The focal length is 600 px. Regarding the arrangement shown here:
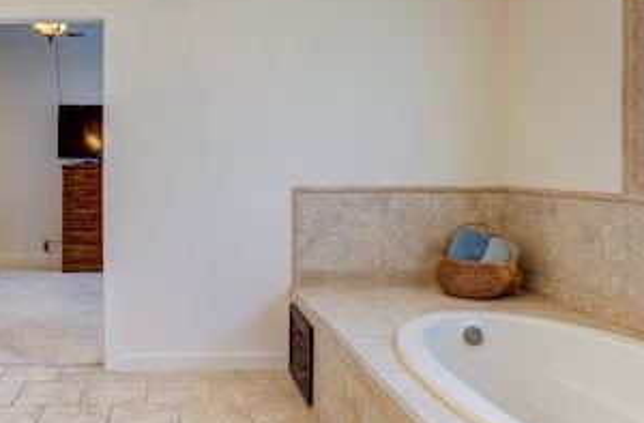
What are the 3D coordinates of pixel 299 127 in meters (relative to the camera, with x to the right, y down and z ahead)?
(-0.15, -0.49, 3.49)

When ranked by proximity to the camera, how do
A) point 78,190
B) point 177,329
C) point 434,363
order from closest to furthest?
point 434,363 → point 177,329 → point 78,190

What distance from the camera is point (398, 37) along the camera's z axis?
3.58 meters

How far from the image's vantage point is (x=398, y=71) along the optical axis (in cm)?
360

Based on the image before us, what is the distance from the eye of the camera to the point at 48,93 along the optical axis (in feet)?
21.0

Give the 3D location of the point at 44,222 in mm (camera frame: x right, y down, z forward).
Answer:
(-3223, 131, 6474)

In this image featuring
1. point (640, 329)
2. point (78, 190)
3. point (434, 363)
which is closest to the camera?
point (434, 363)

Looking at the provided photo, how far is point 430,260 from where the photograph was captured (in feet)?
12.2

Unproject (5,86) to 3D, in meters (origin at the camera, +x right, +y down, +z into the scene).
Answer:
(-3.64, -1.43, 6.26)

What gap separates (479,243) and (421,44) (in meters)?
1.18

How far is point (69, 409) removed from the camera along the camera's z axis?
9.21 feet

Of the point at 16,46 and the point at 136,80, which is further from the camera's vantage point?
the point at 16,46

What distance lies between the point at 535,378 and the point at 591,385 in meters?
0.23

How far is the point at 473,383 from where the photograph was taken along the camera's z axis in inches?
114

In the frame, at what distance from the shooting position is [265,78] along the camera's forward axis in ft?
11.2

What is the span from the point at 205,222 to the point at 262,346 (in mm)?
800

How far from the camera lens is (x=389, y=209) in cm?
364

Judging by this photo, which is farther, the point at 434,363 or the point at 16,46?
the point at 16,46

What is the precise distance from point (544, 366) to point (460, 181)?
1229 mm

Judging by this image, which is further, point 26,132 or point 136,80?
point 26,132

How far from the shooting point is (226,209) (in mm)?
3424

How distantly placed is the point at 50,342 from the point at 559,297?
9.85 feet

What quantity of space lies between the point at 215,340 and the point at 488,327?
146 cm
